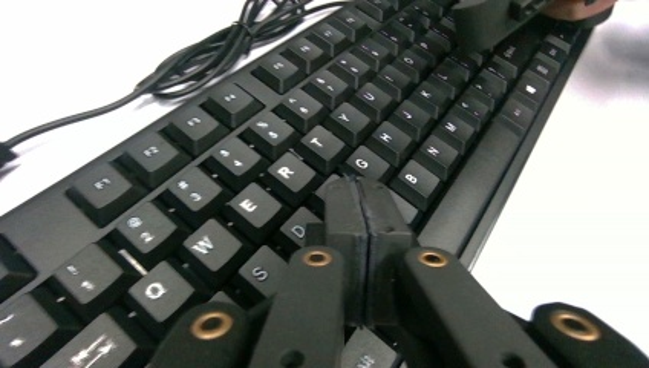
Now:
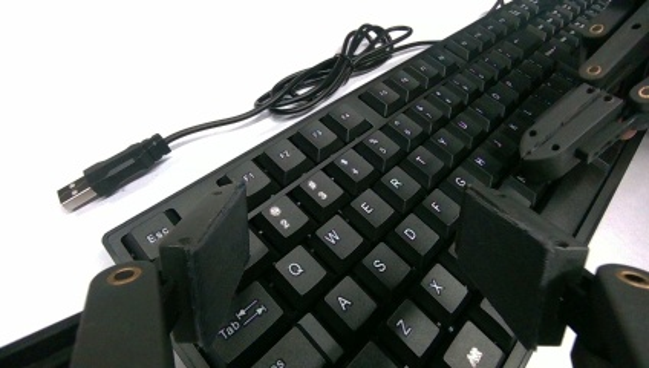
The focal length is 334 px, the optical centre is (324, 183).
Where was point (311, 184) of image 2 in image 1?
[182, 185]
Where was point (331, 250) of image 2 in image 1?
[201, 262]
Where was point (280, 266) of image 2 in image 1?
[137, 289]
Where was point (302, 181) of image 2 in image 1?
[171, 183]
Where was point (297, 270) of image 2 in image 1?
[157, 292]
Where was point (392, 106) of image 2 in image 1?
[289, 81]
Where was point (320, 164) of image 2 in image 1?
[197, 159]
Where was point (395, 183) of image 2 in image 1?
[285, 172]
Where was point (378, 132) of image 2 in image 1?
[270, 114]
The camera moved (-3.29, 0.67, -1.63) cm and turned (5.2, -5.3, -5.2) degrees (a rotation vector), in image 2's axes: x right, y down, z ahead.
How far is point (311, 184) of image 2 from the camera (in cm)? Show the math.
Same point in image 1: (182, 185)
Lens distortion: small
With the camera's turn undone = (182, 185) rotated by (-5.2, 5.3, 5.2) degrees = (216, 204)
Parallax in x = 216 - 311 = -95 px
Pixels from centre = 216 - 324 = -108 px
Depth = (focal length * move right - pixels from centre * move ahead) / parallax = (334 * (-3.29) - (-108) * (-1.63)) / (-95) = (-1098.86 - 176.04) / (-95) = -1274.9 / (-95) = 13.4 cm
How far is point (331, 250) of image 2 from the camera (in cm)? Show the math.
Same point in image 1: (201, 262)
Lens distortion: small
With the camera's turn undone = (201, 262) rotated by (-5.2, 5.3, 5.2) degrees = (225, 282)
Parallax in x = 225 - 331 = -106 px
Pixels from centre = 225 - 324 = -99 px
Depth = (focal length * move right - pixels from centre * move ahead) / parallax = (334 * (-3.29) - (-99) * (-1.63)) / (-106) = (-1098.86 - 161.37) / (-106) = -1260.23 / (-106) = 11.9 cm
